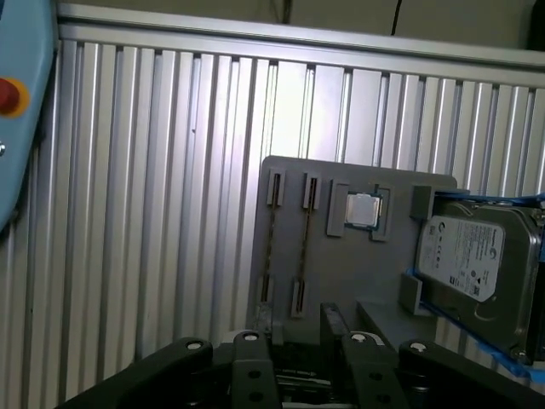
Operator: Seen from the camera, which is farther off, the ram or the hard drive?
Robot: the ram
Operator: Estimate the processor chip's real width, not how big it looks in the image. I need it in mm.
Robot: approximately 33 mm
Operator: Say how far the hard drive at (473, 265) is from the ram at (270, 244). I need it in mm.
Robot: approximately 182 mm
